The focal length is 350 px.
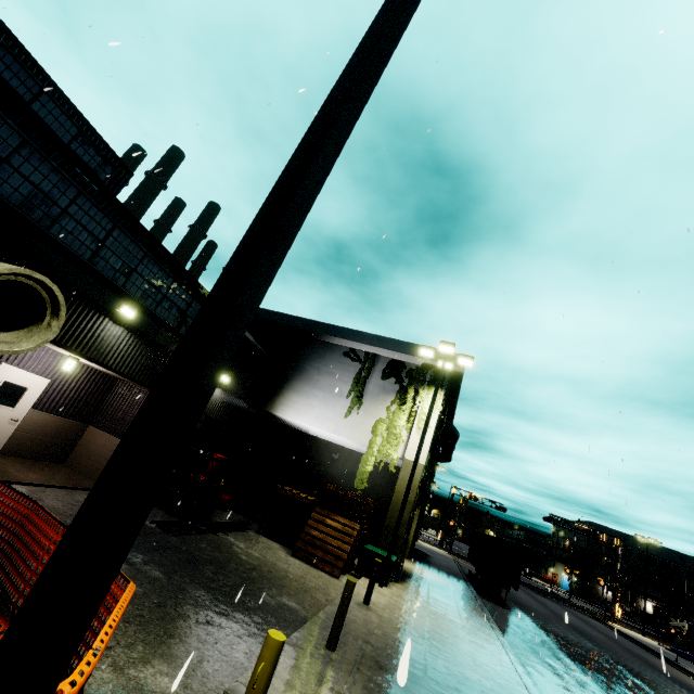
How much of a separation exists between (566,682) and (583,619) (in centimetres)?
3026

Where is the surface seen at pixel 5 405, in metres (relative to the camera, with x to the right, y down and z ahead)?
(-10.28, 1.75, 10.46)

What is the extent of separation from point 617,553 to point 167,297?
5305 centimetres

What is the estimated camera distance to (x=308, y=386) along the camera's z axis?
19.7 metres

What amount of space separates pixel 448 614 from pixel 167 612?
439 inches

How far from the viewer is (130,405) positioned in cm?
1295

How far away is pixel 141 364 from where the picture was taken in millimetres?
12078

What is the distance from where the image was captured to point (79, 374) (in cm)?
1220

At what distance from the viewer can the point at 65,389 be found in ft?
39.0

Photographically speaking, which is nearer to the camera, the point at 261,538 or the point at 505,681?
the point at 505,681

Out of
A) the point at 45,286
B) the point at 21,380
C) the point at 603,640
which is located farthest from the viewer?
the point at 603,640

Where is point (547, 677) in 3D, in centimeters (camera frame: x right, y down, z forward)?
(642, 1060, 1114)

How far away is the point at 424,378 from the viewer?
58.6 feet

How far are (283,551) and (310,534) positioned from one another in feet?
3.74

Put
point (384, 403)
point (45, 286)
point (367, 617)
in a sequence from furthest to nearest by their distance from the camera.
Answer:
1. point (384, 403)
2. point (367, 617)
3. point (45, 286)

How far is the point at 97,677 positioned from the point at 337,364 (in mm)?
16316

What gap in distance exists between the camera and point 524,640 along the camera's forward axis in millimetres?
14922

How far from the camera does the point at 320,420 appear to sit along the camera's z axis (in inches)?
736

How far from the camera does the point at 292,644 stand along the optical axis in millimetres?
6195

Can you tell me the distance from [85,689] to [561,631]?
1060 inches

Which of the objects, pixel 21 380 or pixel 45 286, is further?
pixel 21 380

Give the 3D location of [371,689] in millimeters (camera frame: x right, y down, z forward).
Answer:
(407, 5708, 5789)

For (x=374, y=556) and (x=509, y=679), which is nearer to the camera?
(x=509, y=679)
